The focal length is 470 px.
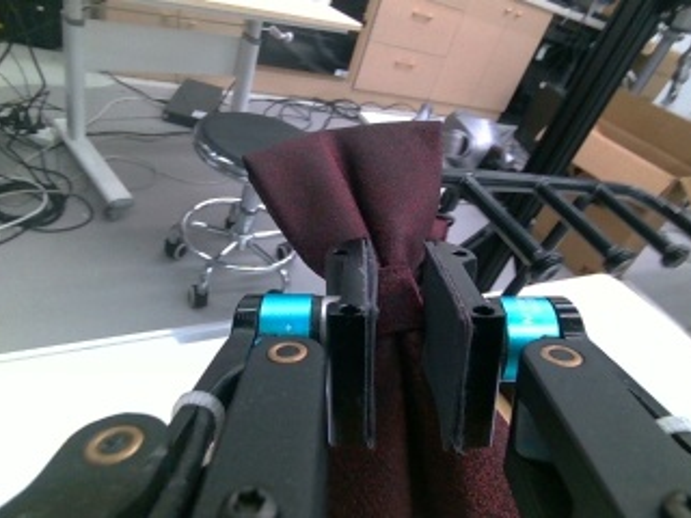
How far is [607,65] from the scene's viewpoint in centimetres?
111.6

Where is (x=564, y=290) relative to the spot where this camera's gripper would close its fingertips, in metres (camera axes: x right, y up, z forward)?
(0.254, -0.030, 0.448)

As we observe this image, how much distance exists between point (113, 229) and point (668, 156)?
2014mm

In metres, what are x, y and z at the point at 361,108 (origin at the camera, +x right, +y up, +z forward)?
(0.097, 0.891, 2.782)

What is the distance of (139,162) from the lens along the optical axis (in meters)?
1.654

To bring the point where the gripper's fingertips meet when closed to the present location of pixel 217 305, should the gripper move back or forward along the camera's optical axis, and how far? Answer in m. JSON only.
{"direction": "forward", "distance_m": 1.121}

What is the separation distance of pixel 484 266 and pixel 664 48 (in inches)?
97.80

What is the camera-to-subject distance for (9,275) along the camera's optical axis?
112.4 cm

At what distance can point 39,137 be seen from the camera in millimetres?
1543

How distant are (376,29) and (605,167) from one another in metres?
1.480

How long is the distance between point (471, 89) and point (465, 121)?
97.0cm

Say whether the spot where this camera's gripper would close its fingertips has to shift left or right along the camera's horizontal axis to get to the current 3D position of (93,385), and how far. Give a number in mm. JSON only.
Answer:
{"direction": "left", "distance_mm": 168}

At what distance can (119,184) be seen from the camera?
1406 mm

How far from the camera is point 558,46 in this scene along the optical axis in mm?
3189

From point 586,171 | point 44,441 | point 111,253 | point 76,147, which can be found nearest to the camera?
point 44,441

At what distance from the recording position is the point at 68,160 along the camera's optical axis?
1529mm

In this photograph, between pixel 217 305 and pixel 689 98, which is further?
pixel 689 98

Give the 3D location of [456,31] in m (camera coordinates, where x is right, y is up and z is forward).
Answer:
(0.663, 1.356, 2.768)

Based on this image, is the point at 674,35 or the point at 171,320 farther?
the point at 674,35

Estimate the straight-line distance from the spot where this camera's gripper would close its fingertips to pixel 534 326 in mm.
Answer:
42

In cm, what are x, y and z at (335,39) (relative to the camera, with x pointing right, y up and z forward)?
(-5.3, 122.4, 261.1)

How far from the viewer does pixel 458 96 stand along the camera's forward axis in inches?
122.26

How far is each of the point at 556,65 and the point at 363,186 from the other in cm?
373.9

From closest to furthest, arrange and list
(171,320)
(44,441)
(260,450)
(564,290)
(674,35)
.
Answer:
(260,450)
(44,441)
(564,290)
(171,320)
(674,35)

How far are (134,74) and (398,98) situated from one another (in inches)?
59.81

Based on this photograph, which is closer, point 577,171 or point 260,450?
point 260,450

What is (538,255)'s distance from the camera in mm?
153
